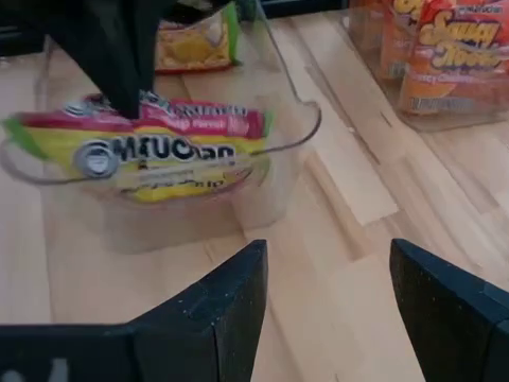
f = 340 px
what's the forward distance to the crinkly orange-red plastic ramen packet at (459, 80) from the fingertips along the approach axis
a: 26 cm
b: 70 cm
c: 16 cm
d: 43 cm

a

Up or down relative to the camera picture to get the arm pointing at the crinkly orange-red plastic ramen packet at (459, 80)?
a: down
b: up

b

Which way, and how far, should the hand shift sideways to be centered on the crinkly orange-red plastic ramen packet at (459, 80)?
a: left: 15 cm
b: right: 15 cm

b

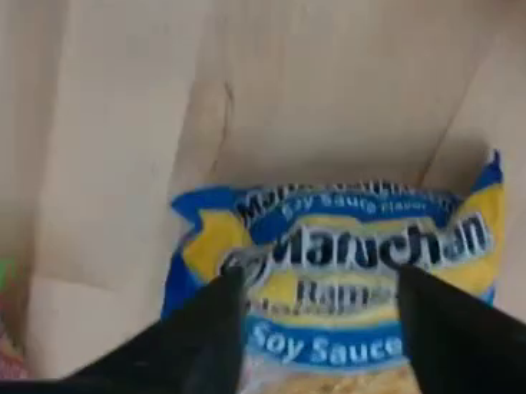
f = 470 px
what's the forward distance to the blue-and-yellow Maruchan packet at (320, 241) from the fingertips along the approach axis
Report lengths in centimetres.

3 cm.

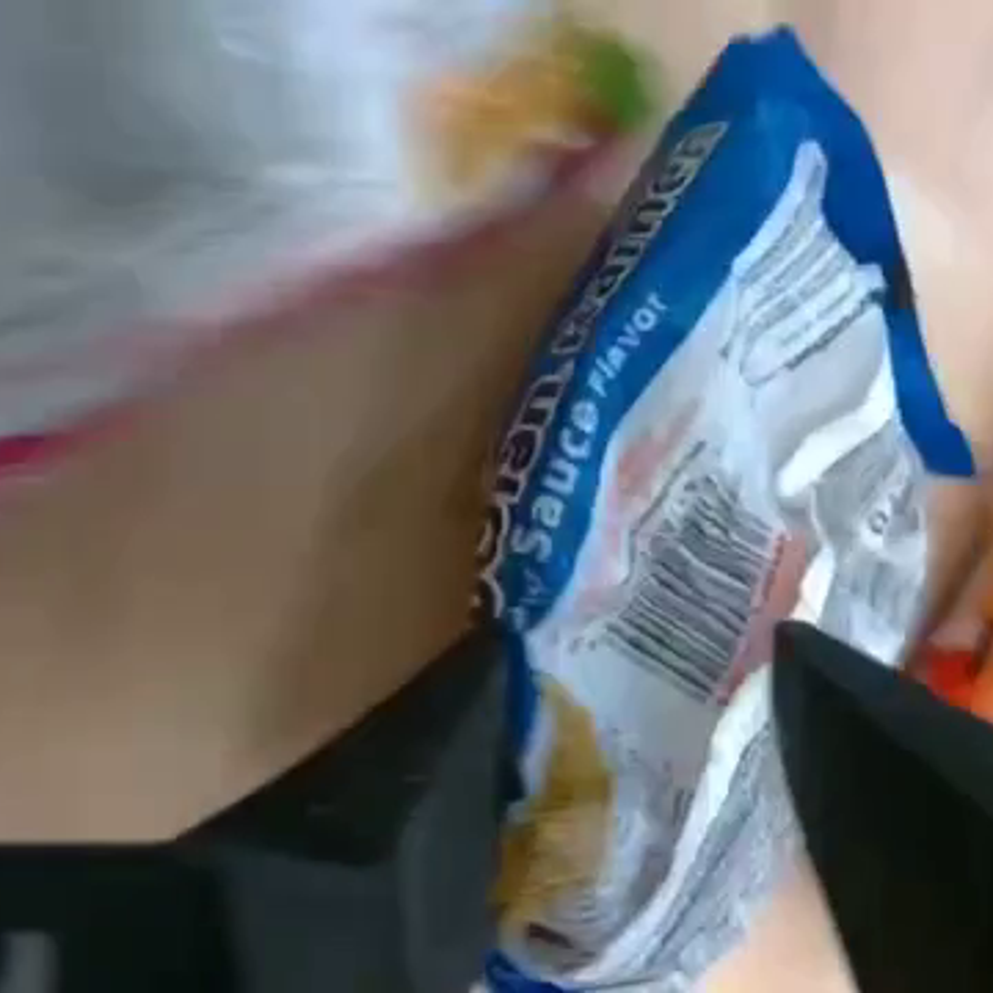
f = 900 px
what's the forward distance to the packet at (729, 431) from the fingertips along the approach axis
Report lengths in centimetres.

1 cm.

